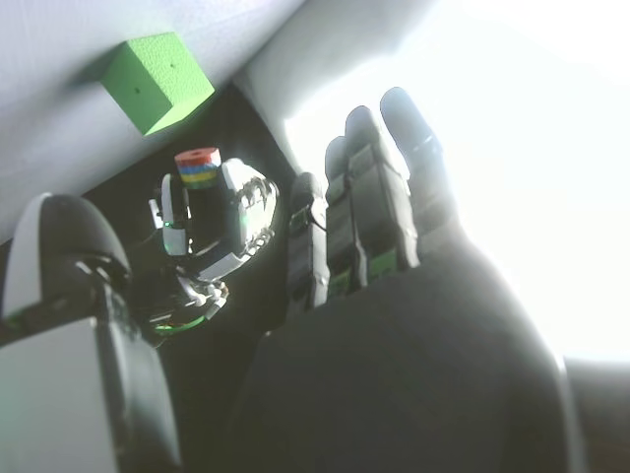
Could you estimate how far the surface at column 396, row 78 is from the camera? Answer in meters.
About 0.454 m
